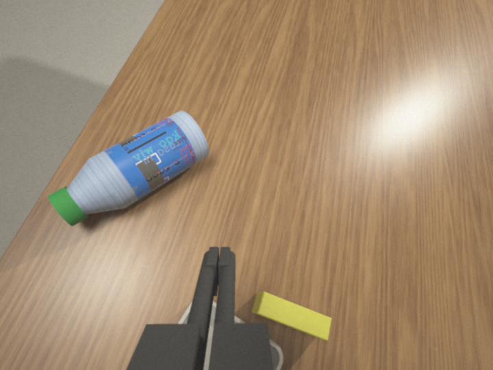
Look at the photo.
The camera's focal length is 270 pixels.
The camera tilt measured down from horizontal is 65°.
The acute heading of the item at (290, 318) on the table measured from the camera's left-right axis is 19°.
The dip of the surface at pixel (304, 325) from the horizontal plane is 0°.
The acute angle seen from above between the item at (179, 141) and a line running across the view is 41°.
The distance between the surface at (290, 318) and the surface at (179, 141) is 17.6 cm.
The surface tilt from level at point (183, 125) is 1°.
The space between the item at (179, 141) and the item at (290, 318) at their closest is 12.9 cm.
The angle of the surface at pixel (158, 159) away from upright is 56°.
